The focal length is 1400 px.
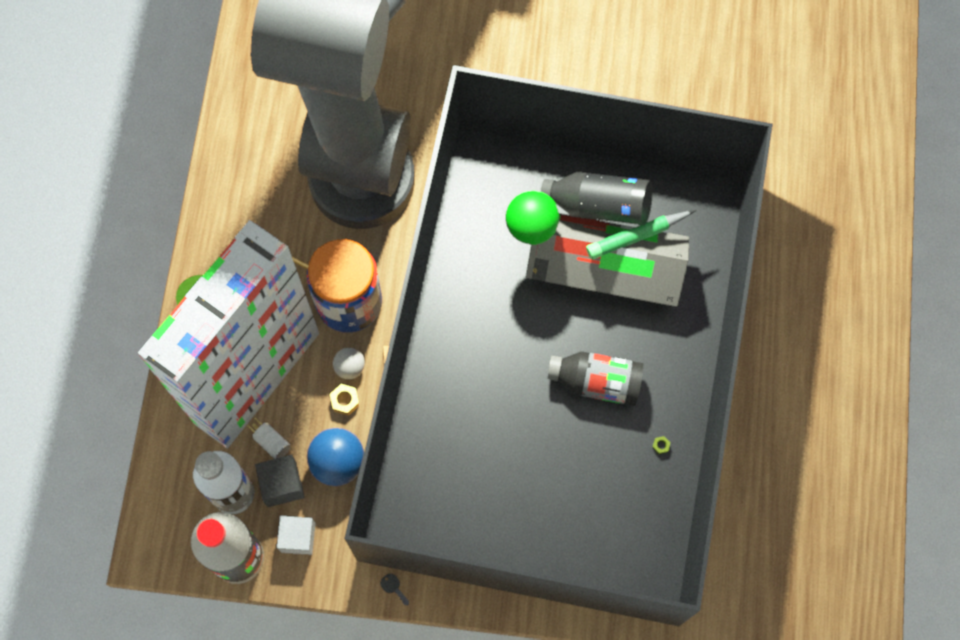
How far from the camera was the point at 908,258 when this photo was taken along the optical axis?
1.84m

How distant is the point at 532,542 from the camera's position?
172.5 centimetres

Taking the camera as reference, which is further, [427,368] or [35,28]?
[35,28]

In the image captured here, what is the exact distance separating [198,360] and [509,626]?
0.51 metres

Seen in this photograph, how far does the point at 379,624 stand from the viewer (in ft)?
8.02

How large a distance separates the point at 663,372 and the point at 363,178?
453 mm

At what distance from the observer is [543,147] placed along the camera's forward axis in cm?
189.1

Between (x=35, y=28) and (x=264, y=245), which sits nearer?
(x=264, y=245)

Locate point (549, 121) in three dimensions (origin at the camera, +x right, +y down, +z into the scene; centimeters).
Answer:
(9.0, -25.8, 182.4)

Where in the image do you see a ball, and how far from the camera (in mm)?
(348,363), 1759 mm

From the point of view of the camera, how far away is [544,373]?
5.881 ft

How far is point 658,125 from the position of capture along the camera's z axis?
1773mm

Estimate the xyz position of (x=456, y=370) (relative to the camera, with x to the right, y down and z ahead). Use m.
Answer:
(-0.030, 0.065, 1.794)

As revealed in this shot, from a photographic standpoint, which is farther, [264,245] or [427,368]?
[427,368]

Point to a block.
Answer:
(296, 535)

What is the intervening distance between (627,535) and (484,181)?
50.6cm

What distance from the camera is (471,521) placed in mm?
1733

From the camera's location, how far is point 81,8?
282.4 cm

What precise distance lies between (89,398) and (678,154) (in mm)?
1272
